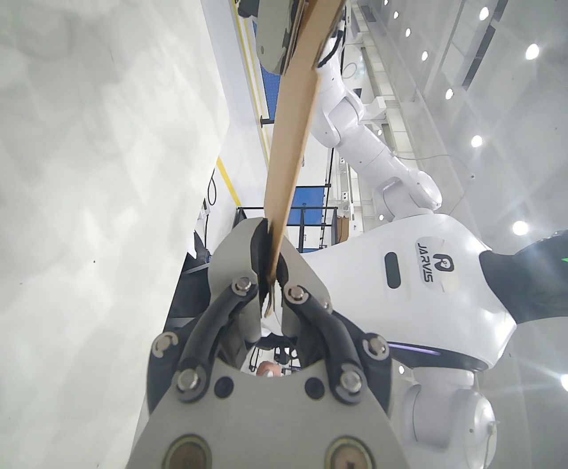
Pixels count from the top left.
> which of the spot at 94,294 and the spot at 321,203 does the camera see from farther away
The spot at 321,203.
> Tell me the distance from the viewpoint to the spot at 451,308. Answer in m.
Approximately 0.32 m.
> For this image, determine the depth of the spot at 481,359. Answer in m.
Approximately 0.31 m.
> Is the spot at 226,50 less than 1 m out from the lens? Answer yes or no.
No.
> So how far away from us is the spot at 364,36 in this picture? Answer in m.
Approximately 4.92 m.
> Now find how far the spot at 451,308 is from the spot at 500,176. Answer in m.
Approximately 4.20 m.
> Along the viewing direction, how far away is the spot at 500,176? Answer in m.
Approximately 2.91 m.
> How far off is the spot at 226,50 from the spot at 481,359? Answer in m.
Approximately 2.74 m.
